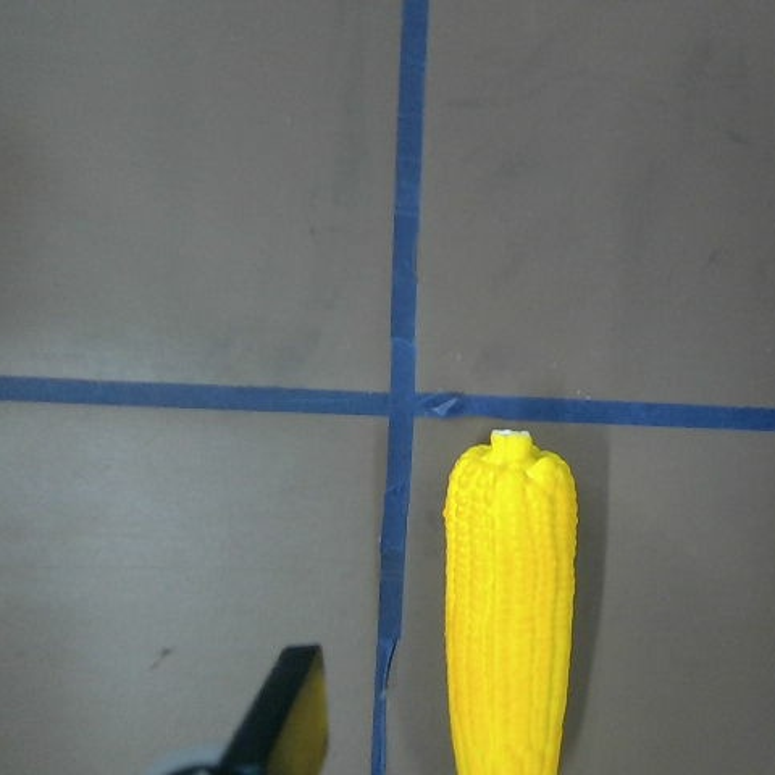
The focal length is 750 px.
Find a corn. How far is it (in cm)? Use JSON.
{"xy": [509, 512], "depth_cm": 26.4}
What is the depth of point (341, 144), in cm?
28.5
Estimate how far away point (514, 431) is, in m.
0.282
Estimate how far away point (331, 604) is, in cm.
31.2
